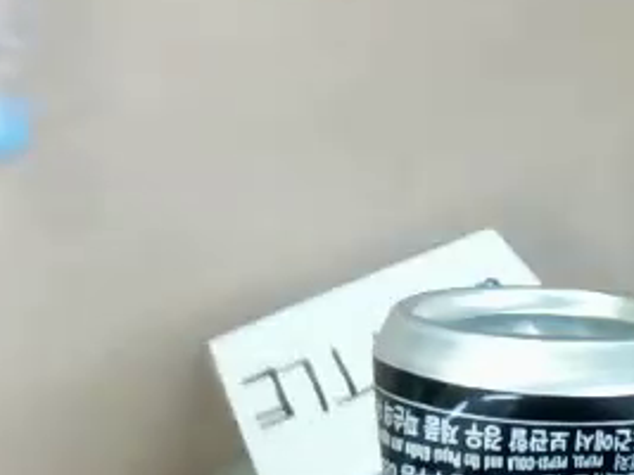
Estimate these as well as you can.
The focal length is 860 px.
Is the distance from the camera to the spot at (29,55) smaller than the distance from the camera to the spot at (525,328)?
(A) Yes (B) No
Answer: (B) No
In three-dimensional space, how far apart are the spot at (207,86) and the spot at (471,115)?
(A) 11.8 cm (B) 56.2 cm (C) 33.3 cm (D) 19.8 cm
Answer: (A) 11.8 cm
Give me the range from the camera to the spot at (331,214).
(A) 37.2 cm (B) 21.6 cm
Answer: (A) 37.2 cm
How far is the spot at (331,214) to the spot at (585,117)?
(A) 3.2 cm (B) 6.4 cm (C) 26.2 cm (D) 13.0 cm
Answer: (D) 13.0 cm
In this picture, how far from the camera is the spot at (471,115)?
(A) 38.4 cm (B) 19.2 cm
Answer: (A) 38.4 cm
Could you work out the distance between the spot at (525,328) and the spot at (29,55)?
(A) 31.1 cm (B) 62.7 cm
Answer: (A) 31.1 cm
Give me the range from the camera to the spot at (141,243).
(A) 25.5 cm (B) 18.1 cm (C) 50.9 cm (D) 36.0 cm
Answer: (D) 36.0 cm
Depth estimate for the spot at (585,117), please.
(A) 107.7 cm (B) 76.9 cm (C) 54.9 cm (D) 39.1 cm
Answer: (D) 39.1 cm
